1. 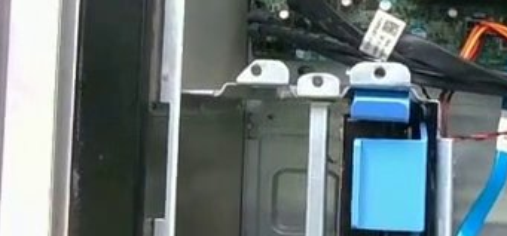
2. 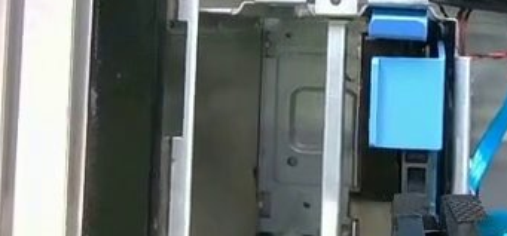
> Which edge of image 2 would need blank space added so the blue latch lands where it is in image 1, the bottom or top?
top
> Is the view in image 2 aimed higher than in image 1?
no
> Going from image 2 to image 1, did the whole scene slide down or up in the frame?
down
